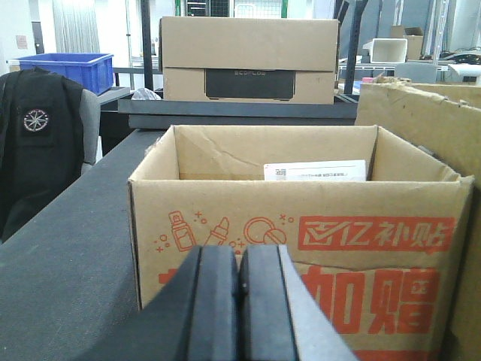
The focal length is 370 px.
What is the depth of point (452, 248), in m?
0.231
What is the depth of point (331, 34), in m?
0.961
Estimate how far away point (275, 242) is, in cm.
22.7
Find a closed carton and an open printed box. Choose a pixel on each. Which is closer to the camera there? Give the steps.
Closed carton: pixel (249, 57), depth ≈ 97.6 cm
Open printed box: pixel (301, 233), depth ≈ 22.6 cm
Comparison: 22.6 < 97.6
Answer: open printed box
